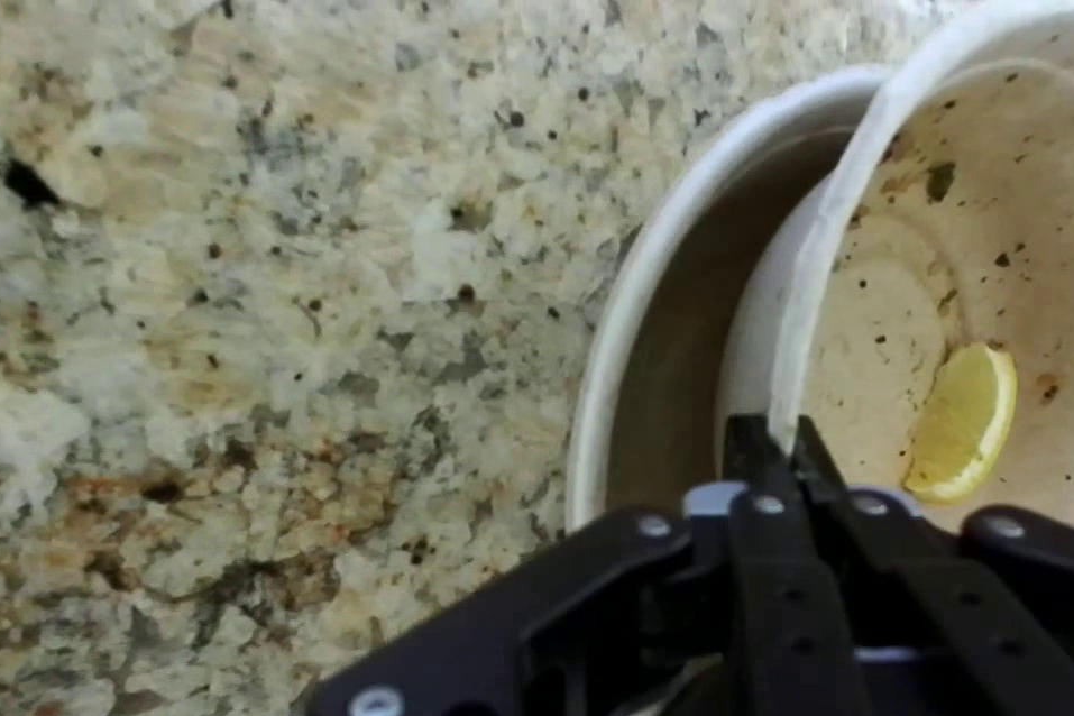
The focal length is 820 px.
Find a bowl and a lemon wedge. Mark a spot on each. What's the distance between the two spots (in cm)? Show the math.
Bowl: pixel (1002, 226), depth ≈ 26.8 cm
Lemon wedge: pixel (962, 430), depth ≈ 27.5 cm
Gap across the image ≈ 6.8 cm
Depth gap = 27.5 - 26.8 = 0.7 cm
Total distance = √(gap across the image² + depth gap²) = √(6.8² + 0.7²) = 6.8 cm
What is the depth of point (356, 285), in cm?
20.7
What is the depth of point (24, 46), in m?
0.163
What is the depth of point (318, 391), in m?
0.206
